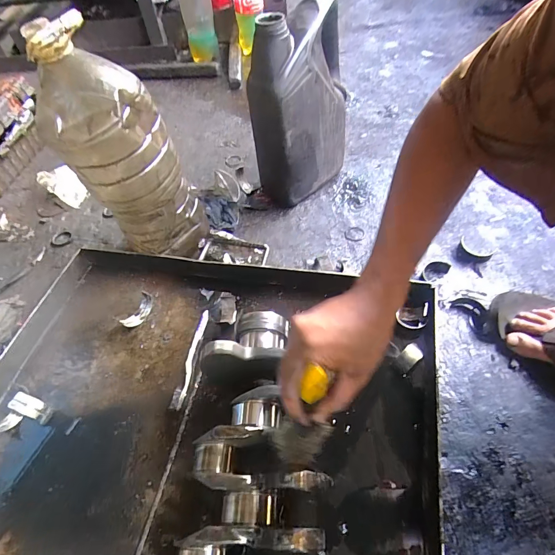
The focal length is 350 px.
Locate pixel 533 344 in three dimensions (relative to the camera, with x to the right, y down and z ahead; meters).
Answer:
(0.395, 0.103, 0.528)

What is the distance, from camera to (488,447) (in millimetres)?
474

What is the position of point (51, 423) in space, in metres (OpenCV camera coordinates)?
(-0.356, 0.230, 0.552)

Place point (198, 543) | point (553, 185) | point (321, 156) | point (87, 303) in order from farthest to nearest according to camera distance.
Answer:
point (321, 156), point (87, 303), point (198, 543), point (553, 185)

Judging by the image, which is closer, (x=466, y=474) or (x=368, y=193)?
(x=466, y=474)

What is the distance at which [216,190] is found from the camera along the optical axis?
0.807m

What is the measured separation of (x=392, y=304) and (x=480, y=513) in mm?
337

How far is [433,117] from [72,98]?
17.83 inches

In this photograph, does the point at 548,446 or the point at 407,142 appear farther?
the point at 548,446

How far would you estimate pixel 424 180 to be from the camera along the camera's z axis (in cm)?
33.9

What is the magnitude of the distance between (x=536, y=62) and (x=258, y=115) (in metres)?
0.503

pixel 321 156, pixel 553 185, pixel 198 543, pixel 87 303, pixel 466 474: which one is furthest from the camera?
pixel 321 156

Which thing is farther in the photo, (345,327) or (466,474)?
(466,474)

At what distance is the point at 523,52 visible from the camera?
264 millimetres

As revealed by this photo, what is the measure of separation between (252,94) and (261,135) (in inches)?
2.95

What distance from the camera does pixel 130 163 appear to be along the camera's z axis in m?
0.532

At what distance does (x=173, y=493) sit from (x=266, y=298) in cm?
33.7

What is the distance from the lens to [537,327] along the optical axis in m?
0.541

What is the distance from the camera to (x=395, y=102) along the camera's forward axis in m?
1.062

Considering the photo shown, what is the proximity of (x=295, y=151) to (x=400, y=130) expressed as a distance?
1.382ft

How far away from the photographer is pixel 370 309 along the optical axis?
30.5 cm

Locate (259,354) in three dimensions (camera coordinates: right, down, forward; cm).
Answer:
(-2.3, 10.4, 46.6)

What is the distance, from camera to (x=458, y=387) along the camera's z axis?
0.529 m
